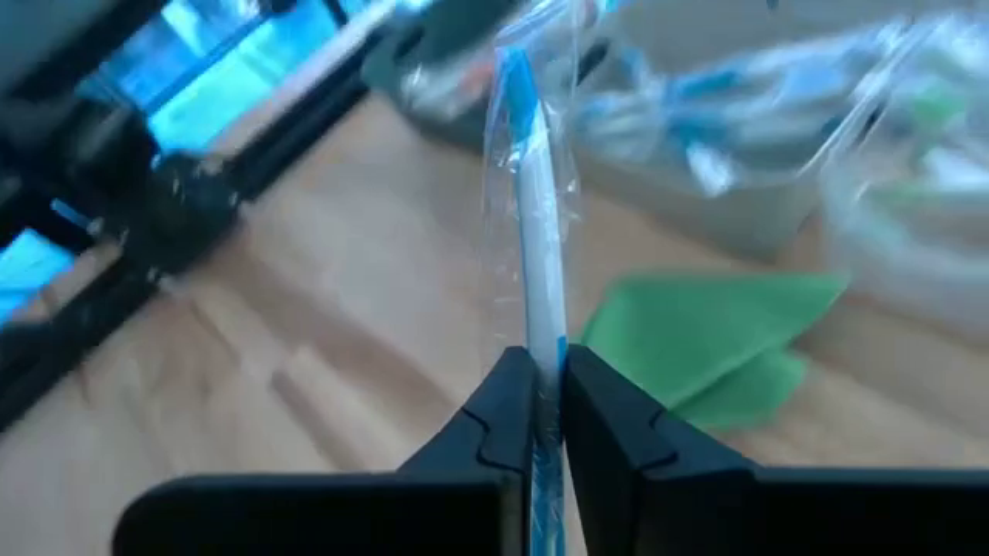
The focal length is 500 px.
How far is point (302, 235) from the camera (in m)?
0.49
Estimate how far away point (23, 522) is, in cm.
40.2
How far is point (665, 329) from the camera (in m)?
0.30
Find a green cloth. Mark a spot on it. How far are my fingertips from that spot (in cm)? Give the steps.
Where the fingertips would meet: pixel (552, 362), depth ~ 10.9 cm
Green cloth: pixel (691, 332), depth ~ 28.6 cm
Ahead = object depth - fingertip depth = 28.6 - 10.9 = 17.7 cm
Right of the fingertips ~ 9.7 cm
Down from the fingertips ~ 1.3 cm
Straight-line distance = sqrt(ahead**2 + right**2 + down**2) = sqrt(17.7**2 + 9.7**2 + 1.3**2) = 20.2 cm
